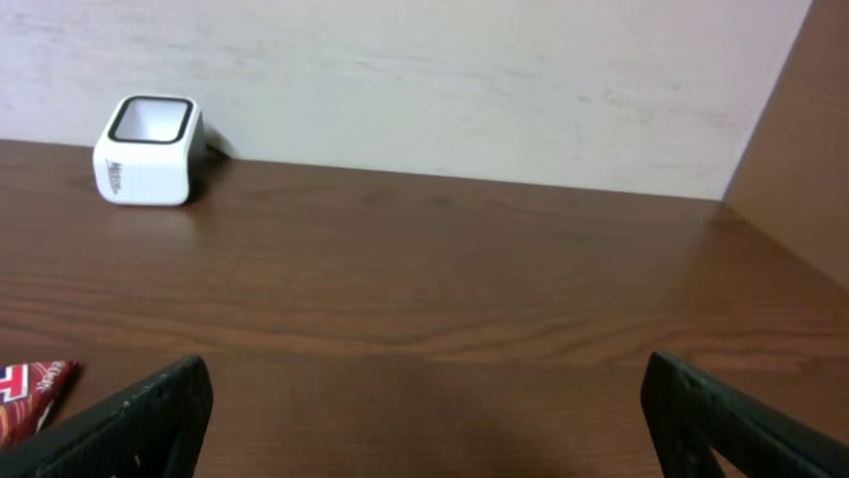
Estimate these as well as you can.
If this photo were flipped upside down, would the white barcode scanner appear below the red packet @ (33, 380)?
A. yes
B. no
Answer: A
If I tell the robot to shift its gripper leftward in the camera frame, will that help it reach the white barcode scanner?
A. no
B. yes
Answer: B
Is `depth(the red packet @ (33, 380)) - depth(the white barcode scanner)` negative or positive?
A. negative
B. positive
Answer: A
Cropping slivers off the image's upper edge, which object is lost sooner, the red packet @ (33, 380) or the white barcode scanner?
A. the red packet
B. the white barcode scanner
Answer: B
